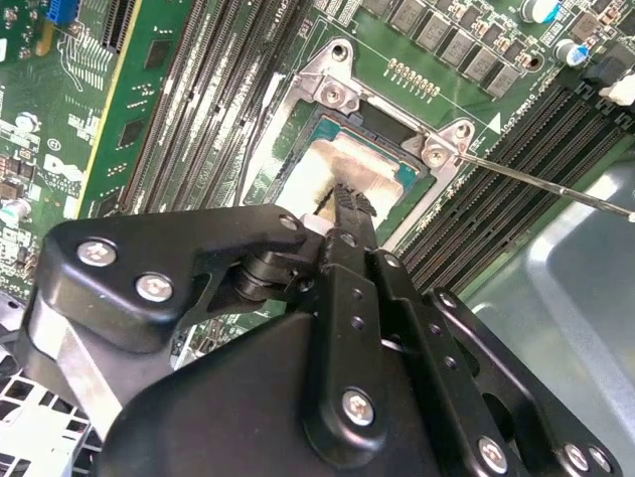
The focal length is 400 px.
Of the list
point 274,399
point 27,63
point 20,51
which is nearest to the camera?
point 274,399

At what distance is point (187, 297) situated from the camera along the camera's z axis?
0.237ft

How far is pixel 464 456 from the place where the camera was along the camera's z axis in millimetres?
64

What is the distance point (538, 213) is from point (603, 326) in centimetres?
5.3

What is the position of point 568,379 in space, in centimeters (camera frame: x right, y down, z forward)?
(9.1, 5.1, 14.3)

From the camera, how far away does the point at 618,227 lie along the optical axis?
0.15 metres

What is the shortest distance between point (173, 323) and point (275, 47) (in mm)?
107

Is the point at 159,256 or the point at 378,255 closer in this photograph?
the point at 159,256

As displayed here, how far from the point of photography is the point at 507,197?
0.17m

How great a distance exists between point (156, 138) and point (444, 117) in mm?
111

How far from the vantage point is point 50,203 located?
0.579 feet

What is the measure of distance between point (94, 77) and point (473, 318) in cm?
15.5

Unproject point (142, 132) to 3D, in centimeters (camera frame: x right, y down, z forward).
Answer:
(-6.5, -3.9, 14.6)

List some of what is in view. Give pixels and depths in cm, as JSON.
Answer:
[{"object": "thin locking lever", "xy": [545, 184], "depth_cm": 11.3}]

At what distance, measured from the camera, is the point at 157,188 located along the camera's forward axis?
168 mm

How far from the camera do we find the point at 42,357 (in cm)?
7.2

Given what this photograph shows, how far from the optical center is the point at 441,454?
2.69 inches

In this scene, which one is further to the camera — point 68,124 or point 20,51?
point 68,124
